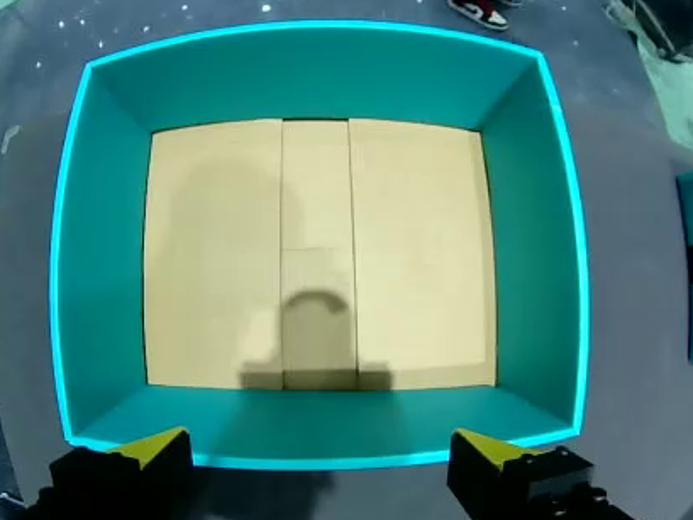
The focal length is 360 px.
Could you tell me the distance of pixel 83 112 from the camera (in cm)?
20.9

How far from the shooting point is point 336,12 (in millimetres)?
370

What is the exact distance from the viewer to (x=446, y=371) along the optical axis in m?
0.33

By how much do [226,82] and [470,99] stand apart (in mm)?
222

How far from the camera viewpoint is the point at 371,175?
346 millimetres

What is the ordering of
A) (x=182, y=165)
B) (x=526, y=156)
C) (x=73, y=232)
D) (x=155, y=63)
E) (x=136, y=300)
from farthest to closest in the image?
1. (x=182, y=165)
2. (x=136, y=300)
3. (x=526, y=156)
4. (x=155, y=63)
5. (x=73, y=232)

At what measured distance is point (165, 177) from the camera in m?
0.33

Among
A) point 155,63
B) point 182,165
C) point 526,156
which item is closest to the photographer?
point 155,63

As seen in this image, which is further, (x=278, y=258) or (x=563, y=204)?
(x=278, y=258)

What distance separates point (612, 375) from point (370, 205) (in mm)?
369

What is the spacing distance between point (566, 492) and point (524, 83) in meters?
0.31

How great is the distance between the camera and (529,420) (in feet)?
0.73

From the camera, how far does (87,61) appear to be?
0.35 m

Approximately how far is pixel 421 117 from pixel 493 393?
280 mm

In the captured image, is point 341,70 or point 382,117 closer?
point 341,70

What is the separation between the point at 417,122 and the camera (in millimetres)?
355

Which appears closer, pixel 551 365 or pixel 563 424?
pixel 563 424

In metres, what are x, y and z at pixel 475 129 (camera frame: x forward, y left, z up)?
(0.360, -0.140, 0.146)

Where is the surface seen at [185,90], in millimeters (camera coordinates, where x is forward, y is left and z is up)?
(277, 142, 158)

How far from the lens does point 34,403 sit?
29.4cm

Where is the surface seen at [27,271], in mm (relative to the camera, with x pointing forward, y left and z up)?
(313, 391, 2)

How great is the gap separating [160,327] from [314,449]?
0.21m

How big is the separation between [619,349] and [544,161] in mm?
286
